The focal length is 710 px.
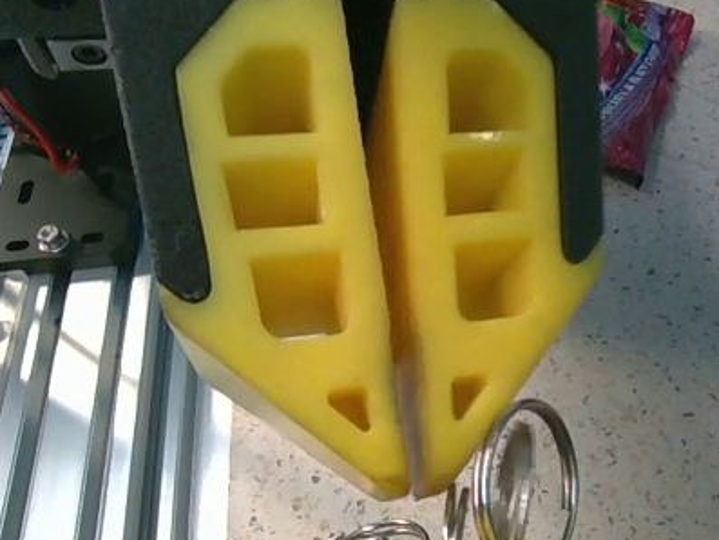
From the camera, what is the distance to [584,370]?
29.0 cm

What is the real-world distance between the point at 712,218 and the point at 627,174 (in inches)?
1.87

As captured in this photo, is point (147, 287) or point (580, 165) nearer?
point (580, 165)

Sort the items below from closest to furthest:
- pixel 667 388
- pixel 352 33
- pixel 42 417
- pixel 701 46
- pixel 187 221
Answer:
pixel 187 221
pixel 352 33
pixel 667 388
pixel 42 417
pixel 701 46

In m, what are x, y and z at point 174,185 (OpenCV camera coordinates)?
(-0.021, -0.009, 0.084)

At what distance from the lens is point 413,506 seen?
0.861 feet

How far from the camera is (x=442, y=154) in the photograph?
89mm

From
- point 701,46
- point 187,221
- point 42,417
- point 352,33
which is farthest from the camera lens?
point 701,46

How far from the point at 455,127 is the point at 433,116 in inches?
0.41

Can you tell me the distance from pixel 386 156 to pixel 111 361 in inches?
10.06

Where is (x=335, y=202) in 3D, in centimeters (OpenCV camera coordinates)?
(-0.3, -0.8, 8.6)

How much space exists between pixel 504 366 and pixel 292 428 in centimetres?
2.8

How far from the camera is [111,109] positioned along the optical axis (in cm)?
37.4

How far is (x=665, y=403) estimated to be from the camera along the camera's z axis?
0.907 ft

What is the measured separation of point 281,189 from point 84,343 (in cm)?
26.7

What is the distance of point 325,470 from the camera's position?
27.6cm

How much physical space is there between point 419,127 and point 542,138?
0.053 ft

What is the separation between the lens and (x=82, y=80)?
35.7 cm

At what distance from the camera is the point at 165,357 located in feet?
1.059

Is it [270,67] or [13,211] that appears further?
[13,211]

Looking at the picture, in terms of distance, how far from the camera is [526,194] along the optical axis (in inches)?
3.56

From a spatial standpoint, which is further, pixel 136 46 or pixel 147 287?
pixel 147 287

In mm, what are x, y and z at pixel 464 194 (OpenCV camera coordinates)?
(14, -10, 94)
